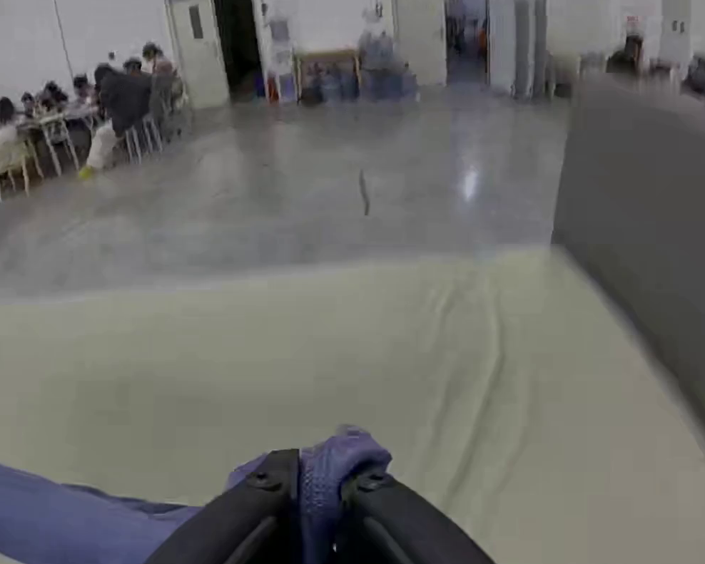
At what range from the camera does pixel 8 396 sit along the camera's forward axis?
0.696 metres

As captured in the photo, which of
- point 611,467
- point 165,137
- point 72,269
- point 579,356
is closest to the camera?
point 611,467

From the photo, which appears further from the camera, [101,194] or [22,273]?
[101,194]

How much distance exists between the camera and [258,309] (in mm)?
921

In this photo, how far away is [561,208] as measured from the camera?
3.301ft

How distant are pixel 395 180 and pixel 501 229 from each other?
0.967 metres

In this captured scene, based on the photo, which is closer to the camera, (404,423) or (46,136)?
(404,423)

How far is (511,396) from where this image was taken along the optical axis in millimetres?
671

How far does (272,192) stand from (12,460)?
2.579 metres

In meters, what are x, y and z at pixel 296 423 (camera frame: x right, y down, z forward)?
(-0.092, 0.241, 0.657)

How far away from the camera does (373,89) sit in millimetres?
5758

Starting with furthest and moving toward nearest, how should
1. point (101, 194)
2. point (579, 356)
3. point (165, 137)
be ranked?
point (165, 137)
point (101, 194)
point (579, 356)

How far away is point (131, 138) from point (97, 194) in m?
1.270

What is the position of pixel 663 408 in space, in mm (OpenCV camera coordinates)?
(589, 230, 597)

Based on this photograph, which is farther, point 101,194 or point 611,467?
point 101,194

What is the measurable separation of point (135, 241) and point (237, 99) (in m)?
5.224

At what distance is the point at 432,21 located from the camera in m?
5.911

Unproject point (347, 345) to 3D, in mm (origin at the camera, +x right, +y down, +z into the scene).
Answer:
(-8, 127, 807)

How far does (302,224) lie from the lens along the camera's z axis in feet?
7.993

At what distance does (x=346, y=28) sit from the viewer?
5.870m

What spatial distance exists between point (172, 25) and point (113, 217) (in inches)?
184.28

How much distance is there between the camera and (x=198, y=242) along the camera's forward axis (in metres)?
2.333

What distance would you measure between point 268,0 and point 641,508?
23.526 feet
